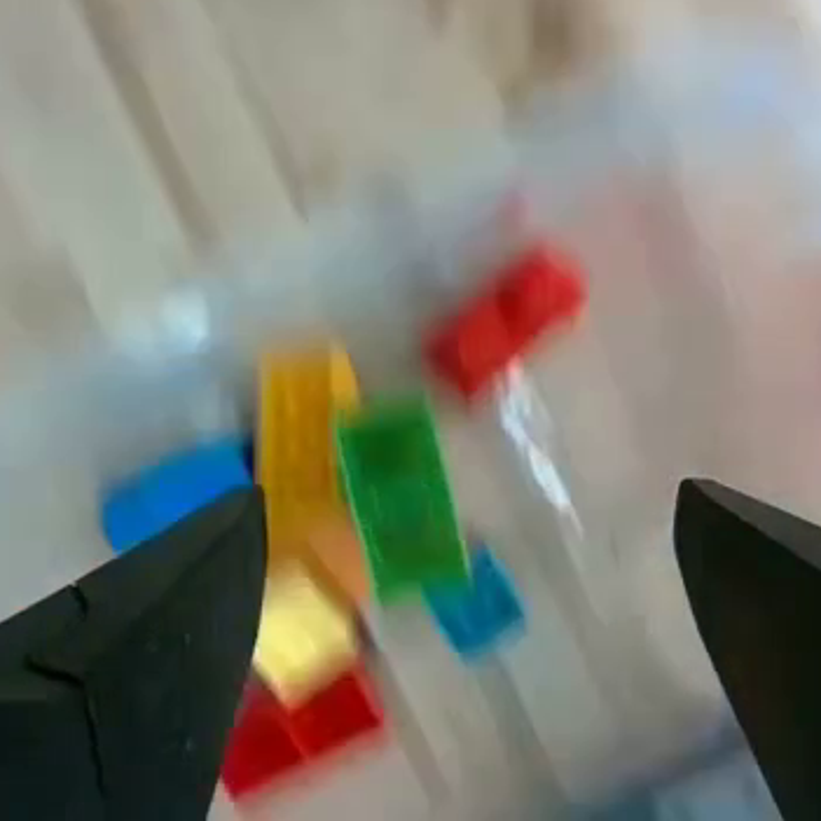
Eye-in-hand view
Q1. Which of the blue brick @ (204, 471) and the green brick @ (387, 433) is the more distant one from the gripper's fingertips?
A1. the blue brick

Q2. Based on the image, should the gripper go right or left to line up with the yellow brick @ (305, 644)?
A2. left

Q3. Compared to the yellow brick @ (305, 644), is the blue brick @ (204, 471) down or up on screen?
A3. up

